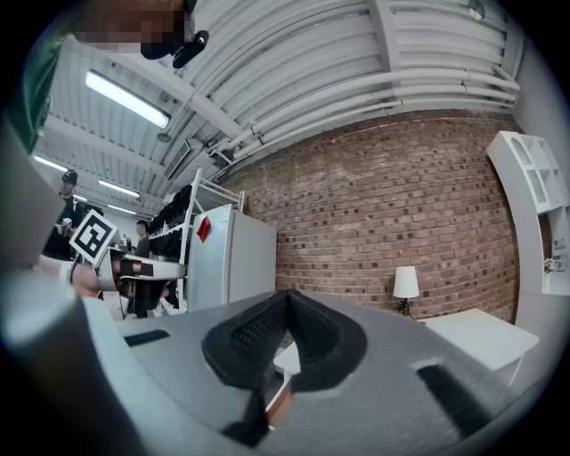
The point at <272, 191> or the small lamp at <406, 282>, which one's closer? The small lamp at <406, 282>
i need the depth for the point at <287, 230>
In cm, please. 125.9 cm
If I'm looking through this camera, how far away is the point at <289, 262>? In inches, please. 46.0 in
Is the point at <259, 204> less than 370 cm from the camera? Yes
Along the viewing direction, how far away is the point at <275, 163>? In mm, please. 1572 mm
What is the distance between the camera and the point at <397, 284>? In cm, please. 61.9 cm
